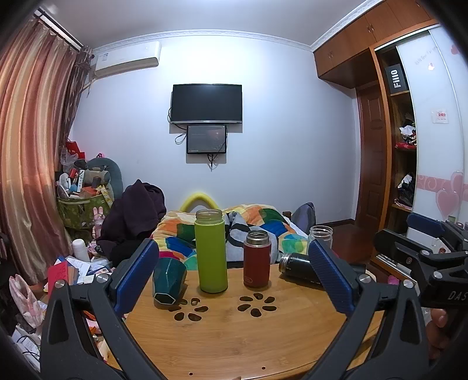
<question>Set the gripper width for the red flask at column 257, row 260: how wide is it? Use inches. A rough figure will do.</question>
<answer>2</answer>
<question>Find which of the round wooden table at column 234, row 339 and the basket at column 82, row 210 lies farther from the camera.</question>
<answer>basket</answer>
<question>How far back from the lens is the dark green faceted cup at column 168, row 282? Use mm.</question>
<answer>299</answer>
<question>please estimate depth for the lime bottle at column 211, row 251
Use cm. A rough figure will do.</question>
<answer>34</answer>
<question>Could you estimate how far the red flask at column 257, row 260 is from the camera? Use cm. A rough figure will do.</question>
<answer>36</answer>
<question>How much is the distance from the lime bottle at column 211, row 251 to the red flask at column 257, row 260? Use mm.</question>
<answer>100</answer>
